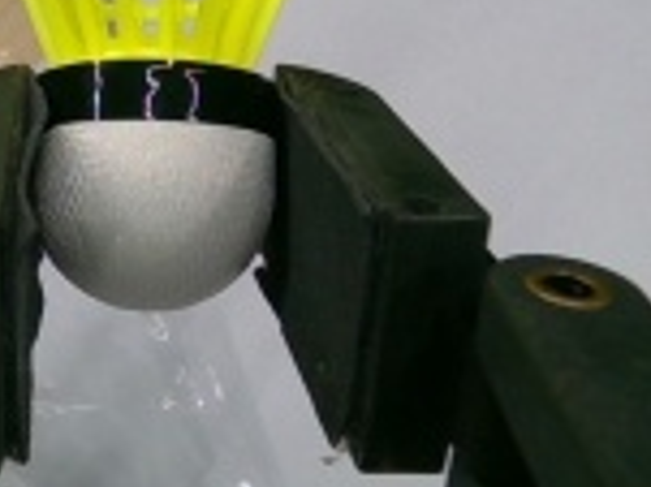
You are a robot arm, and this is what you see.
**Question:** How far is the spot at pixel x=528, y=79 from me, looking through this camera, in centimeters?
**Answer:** 40.7

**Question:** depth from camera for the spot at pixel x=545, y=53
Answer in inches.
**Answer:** 16.3

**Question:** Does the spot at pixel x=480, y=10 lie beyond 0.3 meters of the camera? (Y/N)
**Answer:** Y

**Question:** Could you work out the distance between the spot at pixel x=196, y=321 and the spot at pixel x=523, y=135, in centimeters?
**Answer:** 14.7

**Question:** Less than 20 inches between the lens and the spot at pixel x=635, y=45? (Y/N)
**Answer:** Y

